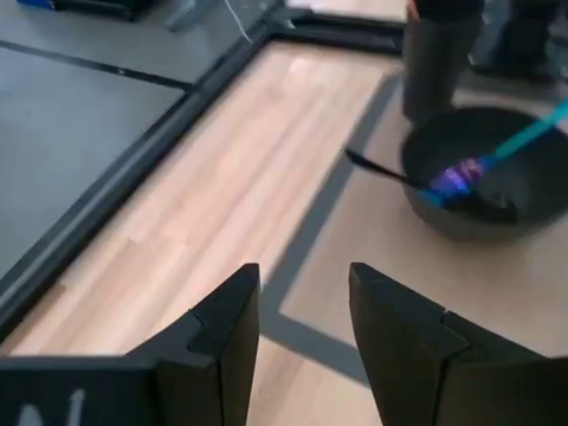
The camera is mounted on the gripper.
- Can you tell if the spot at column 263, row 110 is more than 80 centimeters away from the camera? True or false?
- false
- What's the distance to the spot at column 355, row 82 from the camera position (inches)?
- ~21.5 inches
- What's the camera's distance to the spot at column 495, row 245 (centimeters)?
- ~36.6 centimeters
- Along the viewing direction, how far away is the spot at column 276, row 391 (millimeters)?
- ~310 millimeters
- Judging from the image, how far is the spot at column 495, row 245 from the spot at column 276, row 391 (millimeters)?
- ~242 millimeters
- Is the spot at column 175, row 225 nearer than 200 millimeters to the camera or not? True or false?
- false
